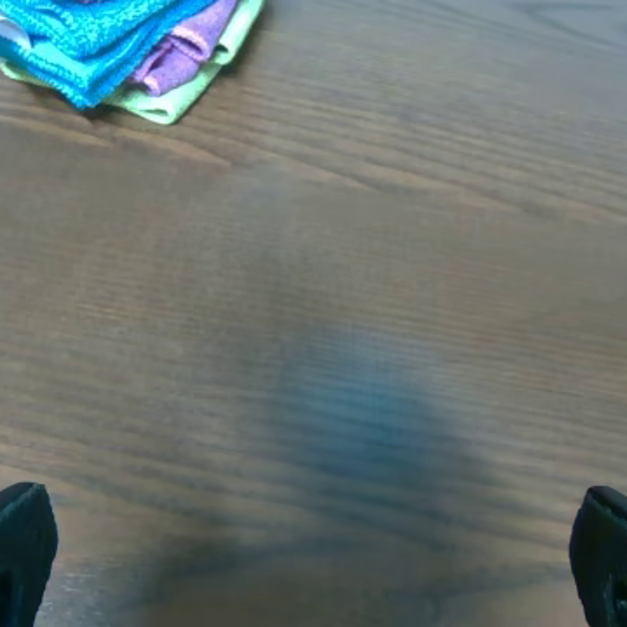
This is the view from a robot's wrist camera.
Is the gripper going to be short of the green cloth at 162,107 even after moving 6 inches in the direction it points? Yes.
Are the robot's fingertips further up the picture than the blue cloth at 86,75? No.
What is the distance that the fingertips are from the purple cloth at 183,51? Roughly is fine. 11 inches.
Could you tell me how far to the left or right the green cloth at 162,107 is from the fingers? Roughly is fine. 3 inches to the left.
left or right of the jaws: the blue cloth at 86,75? Left.
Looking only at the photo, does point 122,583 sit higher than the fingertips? No.
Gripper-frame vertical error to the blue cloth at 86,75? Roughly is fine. 2 inches up.
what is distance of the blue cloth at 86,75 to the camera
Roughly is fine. 10 inches.
